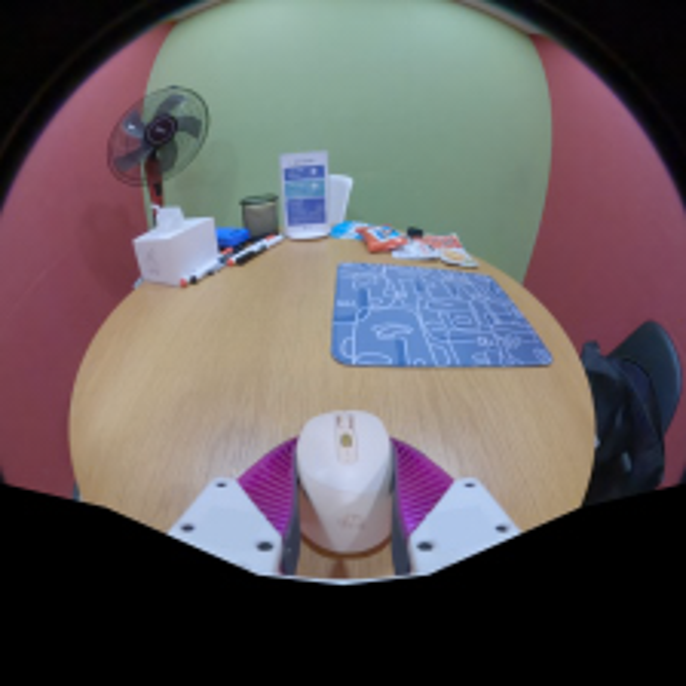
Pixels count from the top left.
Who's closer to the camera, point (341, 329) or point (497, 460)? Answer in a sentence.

Point (497, 460) is closer.

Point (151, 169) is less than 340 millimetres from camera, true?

nope

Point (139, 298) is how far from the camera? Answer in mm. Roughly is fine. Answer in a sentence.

That's 378 millimetres.

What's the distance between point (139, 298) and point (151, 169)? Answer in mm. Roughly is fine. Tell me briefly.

About 760 millimetres apart.

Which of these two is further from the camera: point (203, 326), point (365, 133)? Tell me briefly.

Farther: point (365, 133)

